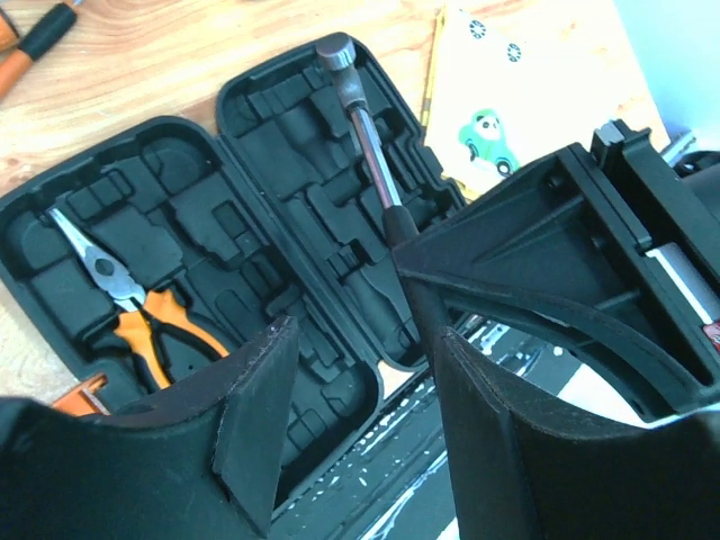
**Trimming the image from the bottom edge upward, which of the orange screwdriver located at (46, 28) or the orange pliers located at (108, 272) stays visible longer?**
the orange screwdriver

**Suppose a hand presses on the camera-view right side of the orange screwdriver located at (46, 28) and shoves it sideways; will the orange screwdriver located at (46, 28) go away from the gripper or toward the gripper?**
away from the gripper

**Looking at a transparency of this image from the side where it reads correctly, is the orange screwdriver located at (46, 28) to the right or left?**
left

**Would turning the camera right reduce the error in centring the orange pliers located at (108, 272)?**
no

**Which side of centre would the orange pliers located at (108, 272) appear on in a copy of this photo wrongly mirrored left-to-right once, left or right?**
right

